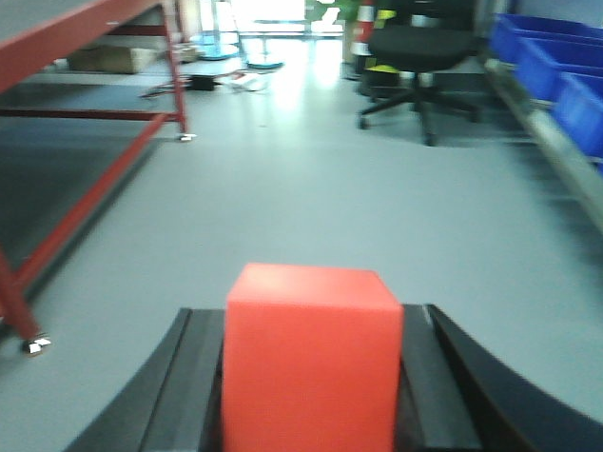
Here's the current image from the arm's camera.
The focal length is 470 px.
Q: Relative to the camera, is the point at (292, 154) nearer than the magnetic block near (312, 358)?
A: No
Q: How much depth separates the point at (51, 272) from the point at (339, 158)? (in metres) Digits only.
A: 0.7
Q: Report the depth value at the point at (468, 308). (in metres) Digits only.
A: 1.4
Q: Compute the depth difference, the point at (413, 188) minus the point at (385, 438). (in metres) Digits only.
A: 1.9
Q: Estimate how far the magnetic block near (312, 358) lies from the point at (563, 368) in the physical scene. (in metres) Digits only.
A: 1.4
